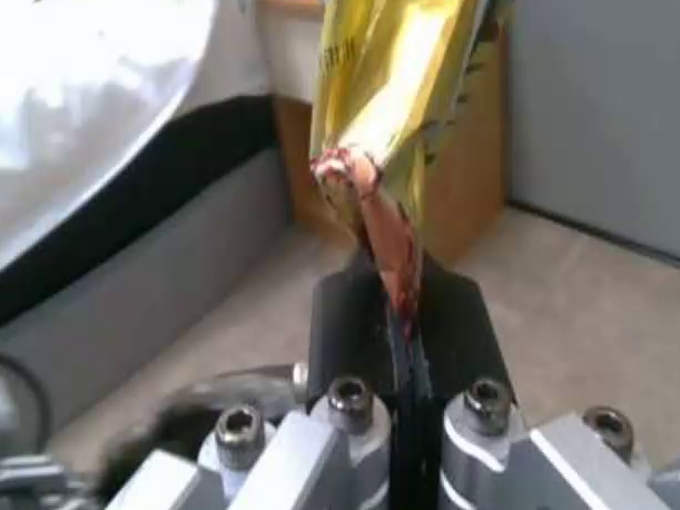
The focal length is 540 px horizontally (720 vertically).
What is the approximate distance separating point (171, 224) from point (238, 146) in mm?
196

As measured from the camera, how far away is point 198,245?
3.711 ft

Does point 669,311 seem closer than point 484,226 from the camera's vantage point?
Yes

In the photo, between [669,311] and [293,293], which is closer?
[669,311]

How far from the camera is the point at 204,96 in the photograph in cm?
108.5

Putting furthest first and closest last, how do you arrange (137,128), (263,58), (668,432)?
(263,58) → (137,128) → (668,432)

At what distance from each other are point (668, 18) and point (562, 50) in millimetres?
190

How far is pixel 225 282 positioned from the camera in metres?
1.200

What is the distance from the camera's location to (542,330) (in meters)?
0.946

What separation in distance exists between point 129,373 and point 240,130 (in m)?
0.439

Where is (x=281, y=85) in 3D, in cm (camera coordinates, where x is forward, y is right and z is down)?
(119.5, -13.0, -28.0)

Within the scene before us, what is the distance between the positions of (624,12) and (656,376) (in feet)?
1.508

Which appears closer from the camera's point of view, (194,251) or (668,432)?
(668,432)

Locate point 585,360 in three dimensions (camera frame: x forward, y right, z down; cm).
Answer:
(88.3, 40.1, 12.9)

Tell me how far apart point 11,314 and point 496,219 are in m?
0.948

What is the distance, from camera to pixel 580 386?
0.848 m

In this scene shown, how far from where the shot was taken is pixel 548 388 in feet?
2.825

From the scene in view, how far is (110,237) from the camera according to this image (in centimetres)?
99.3

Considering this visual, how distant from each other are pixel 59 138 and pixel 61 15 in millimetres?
159

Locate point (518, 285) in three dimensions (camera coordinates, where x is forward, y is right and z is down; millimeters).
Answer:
(1040, 340, 44)

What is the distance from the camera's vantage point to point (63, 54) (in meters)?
0.872

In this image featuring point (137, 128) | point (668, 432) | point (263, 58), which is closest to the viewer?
point (668, 432)

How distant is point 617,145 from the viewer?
103.4cm
